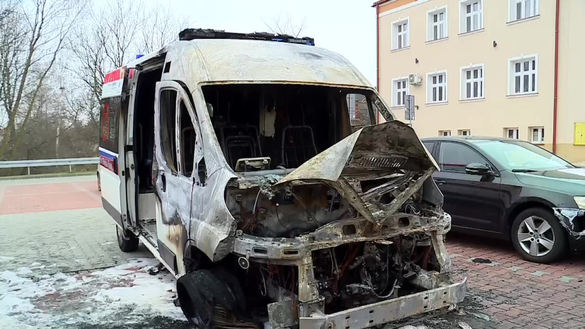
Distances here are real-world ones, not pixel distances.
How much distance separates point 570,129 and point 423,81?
771 cm

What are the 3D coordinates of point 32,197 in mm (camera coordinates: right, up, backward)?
(-8153, -1025, -15602)

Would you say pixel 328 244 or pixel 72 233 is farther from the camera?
pixel 72 233

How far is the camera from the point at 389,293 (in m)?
4.25

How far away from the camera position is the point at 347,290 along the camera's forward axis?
159 inches

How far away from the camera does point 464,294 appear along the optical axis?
13.7ft

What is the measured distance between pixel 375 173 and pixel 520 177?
11.6 feet

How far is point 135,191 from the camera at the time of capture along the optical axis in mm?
6773

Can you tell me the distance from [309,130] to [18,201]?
38.7 feet

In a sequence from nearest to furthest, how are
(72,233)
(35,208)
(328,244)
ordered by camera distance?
1. (328,244)
2. (72,233)
3. (35,208)

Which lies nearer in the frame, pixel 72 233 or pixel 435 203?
pixel 435 203

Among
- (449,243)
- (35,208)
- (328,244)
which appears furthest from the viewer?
(35,208)

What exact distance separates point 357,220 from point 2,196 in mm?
15390

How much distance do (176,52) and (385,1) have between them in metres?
23.6

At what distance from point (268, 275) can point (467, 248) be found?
4.46 metres

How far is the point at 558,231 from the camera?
6.14 m

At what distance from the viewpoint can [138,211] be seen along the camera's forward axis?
6918 mm

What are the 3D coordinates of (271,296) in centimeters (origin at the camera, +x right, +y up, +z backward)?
(-17, -105, -395)

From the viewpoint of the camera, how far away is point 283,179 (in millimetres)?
3678

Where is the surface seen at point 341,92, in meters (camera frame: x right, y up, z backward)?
(0.57, 0.84, -5.80)

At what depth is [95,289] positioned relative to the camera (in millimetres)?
5801

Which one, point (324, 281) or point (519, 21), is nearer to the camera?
point (324, 281)

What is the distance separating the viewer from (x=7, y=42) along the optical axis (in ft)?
84.3
